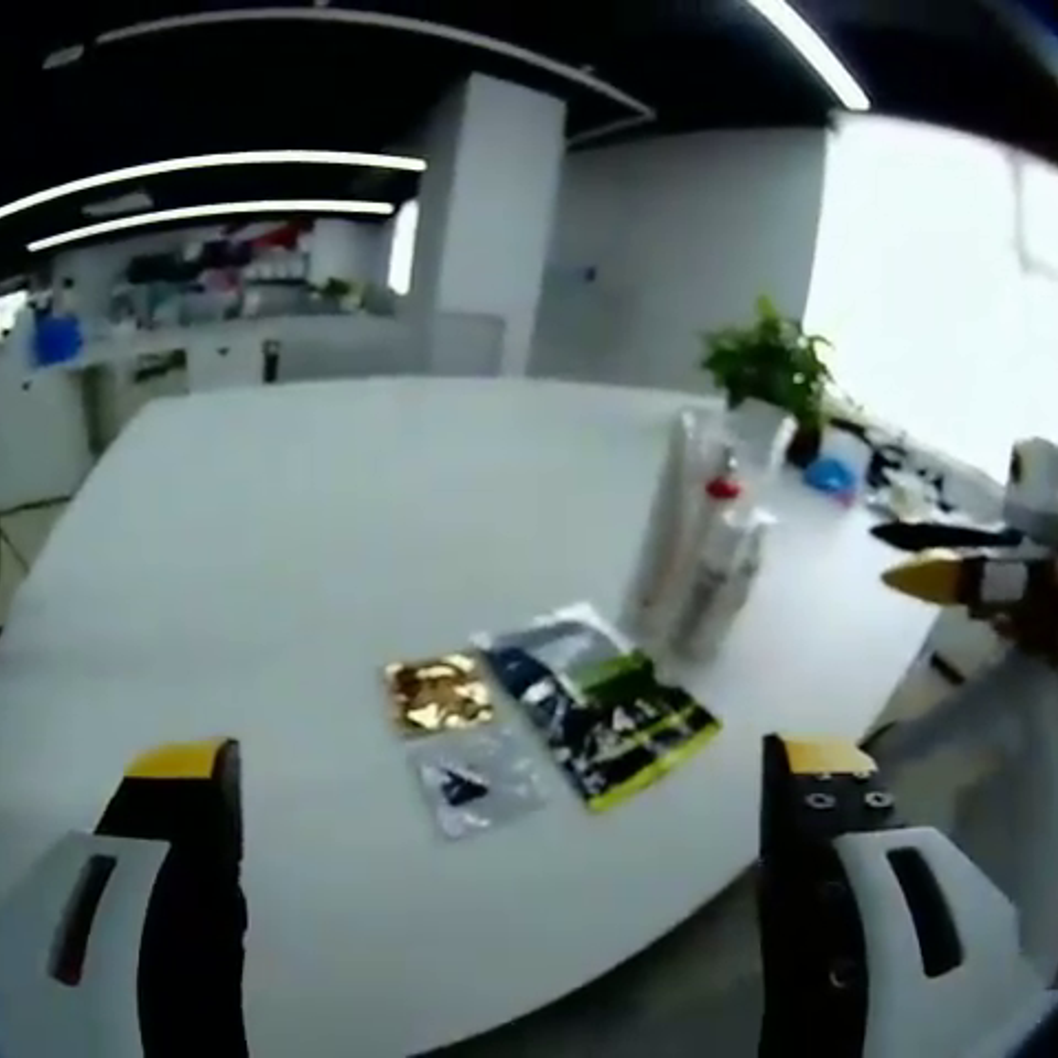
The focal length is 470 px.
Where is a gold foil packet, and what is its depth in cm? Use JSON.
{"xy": [437, 693], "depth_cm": 29.4}
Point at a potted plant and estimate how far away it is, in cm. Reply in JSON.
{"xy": [772, 373], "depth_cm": 85.2}
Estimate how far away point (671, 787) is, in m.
0.240
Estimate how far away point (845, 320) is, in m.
1.602
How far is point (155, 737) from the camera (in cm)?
21.8
